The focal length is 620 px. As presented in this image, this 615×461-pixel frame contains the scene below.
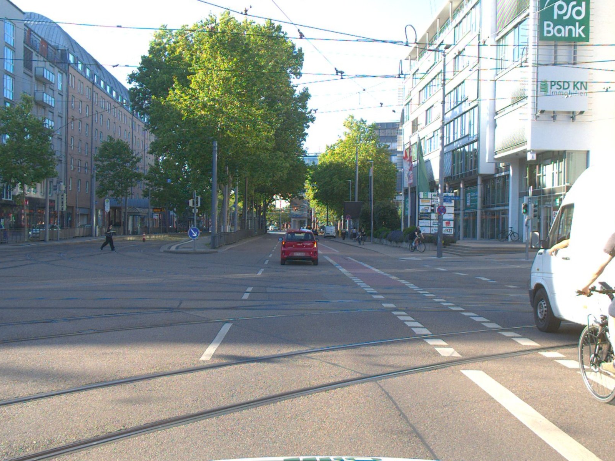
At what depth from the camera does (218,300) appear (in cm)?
1325

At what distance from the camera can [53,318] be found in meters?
10.3

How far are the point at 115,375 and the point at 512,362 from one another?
460cm

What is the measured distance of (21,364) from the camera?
6824mm

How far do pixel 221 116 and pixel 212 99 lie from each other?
4.44 ft

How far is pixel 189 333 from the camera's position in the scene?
912 cm

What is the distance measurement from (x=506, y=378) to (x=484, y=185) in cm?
5739

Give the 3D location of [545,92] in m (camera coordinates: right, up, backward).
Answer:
(16.64, 9.24, -43.54)

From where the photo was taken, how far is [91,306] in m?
11.9

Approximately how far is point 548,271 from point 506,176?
4829cm

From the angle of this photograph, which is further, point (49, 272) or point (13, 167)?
point (13, 167)

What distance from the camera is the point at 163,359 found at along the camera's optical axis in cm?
723

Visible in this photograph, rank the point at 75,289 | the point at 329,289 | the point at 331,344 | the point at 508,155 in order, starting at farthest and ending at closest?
1. the point at 508,155
2. the point at 329,289
3. the point at 75,289
4. the point at 331,344

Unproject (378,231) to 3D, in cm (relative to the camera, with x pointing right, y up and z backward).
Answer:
(753, -13, -6566)

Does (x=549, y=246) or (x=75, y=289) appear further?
(x=75, y=289)

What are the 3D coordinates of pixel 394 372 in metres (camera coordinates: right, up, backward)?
(0.97, -1.51, -6.93)

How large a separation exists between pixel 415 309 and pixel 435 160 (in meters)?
63.1

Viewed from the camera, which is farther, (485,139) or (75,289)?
(485,139)

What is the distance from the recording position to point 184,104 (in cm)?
4115

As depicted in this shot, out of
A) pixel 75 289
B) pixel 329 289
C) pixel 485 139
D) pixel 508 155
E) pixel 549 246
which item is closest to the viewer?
pixel 549 246

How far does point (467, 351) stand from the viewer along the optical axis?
27.0 ft

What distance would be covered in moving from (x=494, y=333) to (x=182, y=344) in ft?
15.7

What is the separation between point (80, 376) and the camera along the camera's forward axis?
6.36m
